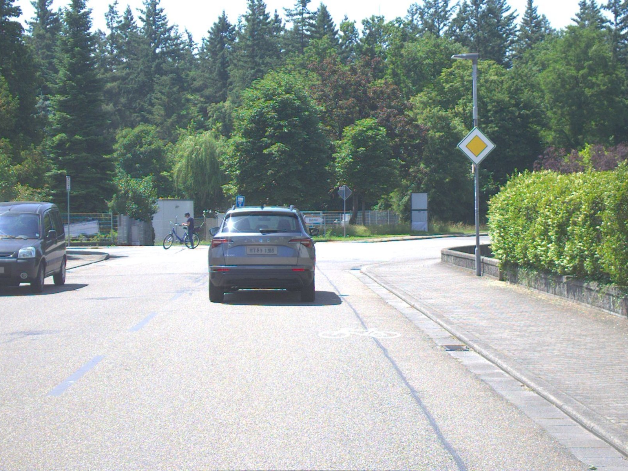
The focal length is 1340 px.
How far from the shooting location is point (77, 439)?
897 centimetres

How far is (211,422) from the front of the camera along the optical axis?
9722 millimetres

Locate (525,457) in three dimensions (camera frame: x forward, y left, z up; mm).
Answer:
(8498, -1332, -1388)

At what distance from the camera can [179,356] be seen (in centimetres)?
1397

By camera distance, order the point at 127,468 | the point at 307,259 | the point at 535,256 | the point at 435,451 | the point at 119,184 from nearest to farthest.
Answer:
1. the point at 127,468
2. the point at 435,451
3. the point at 307,259
4. the point at 535,256
5. the point at 119,184

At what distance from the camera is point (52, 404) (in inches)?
415

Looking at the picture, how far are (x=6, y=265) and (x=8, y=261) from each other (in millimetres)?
254

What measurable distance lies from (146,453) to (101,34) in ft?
217

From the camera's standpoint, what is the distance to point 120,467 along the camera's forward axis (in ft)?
26.3

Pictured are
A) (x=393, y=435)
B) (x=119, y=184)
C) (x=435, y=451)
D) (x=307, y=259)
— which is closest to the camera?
(x=435, y=451)

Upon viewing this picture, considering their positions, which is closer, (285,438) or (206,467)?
(206,467)

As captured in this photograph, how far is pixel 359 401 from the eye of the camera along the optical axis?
1084cm

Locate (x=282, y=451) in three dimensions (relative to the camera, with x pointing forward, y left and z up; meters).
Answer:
(8.58, 0.20, -1.37)

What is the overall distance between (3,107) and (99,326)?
29.5 m

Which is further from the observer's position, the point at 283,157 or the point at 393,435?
the point at 283,157

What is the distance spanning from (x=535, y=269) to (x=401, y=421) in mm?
14466

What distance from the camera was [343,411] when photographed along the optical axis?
1026cm

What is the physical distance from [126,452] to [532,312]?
11.4 m

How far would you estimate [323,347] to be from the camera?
49.9 feet

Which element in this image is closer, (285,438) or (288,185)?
(285,438)

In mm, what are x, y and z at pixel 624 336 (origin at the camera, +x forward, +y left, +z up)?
(15437, -3552, -1151)

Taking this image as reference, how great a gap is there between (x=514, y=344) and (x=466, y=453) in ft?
22.2

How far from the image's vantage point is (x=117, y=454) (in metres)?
8.45
